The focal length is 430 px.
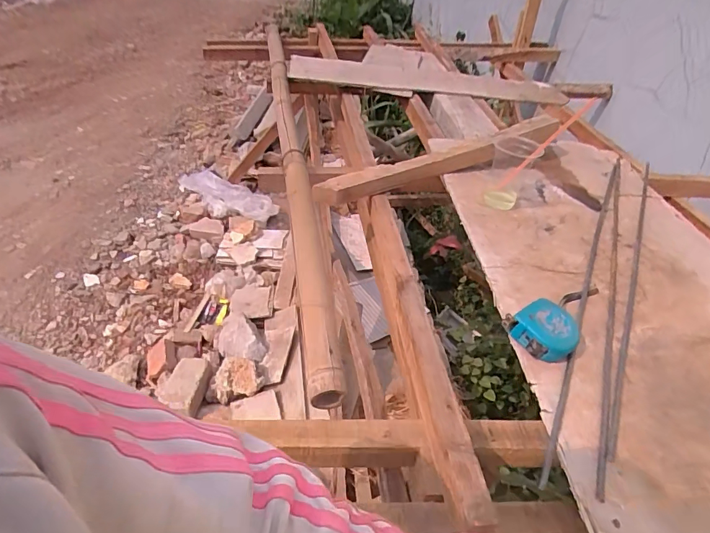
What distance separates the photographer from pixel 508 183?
86.2cm

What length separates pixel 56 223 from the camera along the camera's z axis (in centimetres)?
196.8

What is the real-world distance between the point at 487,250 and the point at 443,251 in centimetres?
213.0

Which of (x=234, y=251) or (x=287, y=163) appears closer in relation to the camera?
(x=287, y=163)

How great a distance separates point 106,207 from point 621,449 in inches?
86.74

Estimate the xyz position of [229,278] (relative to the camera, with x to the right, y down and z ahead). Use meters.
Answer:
(-0.536, 0.050, 1.839)

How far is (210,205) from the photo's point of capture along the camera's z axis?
2081 millimetres

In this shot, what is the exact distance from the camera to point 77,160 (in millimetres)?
2224

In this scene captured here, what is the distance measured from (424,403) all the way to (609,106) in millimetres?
1818

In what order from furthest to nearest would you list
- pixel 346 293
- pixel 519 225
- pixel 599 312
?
pixel 346 293
pixel 519 225
pixel 599 312

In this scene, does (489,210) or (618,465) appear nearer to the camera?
(618,465)

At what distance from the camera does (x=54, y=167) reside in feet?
7.23

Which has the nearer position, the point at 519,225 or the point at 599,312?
the point at 599,312

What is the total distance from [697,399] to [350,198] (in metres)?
0.61

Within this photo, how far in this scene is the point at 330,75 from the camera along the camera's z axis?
3.655ft

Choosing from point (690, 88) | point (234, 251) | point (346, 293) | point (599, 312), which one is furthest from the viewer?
point (234, 251)

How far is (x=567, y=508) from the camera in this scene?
49.2cm

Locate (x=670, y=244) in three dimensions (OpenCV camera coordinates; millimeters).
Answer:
(573, -40, 783)

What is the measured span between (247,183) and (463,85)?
1.24 m

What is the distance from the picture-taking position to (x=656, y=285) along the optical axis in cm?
68.7

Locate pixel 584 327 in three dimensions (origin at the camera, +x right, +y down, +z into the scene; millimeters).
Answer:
(324, 86, 608)

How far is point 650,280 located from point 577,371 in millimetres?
266

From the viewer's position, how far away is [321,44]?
140.3cm
